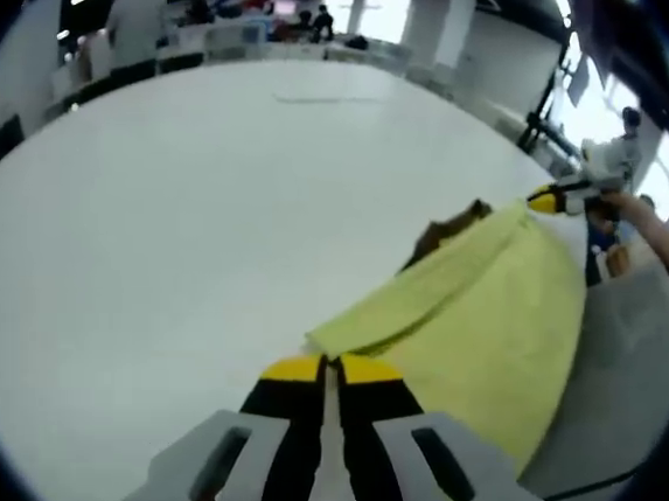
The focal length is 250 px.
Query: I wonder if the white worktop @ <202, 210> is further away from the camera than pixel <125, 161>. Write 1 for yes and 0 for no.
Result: 0
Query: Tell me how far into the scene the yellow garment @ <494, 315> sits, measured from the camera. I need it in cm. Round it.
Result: 17
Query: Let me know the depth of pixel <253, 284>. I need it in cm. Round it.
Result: 16
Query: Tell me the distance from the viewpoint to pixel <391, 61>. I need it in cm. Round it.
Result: 202
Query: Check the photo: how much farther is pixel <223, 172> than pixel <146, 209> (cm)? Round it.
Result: 5
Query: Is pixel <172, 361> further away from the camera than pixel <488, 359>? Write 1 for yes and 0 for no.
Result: 0
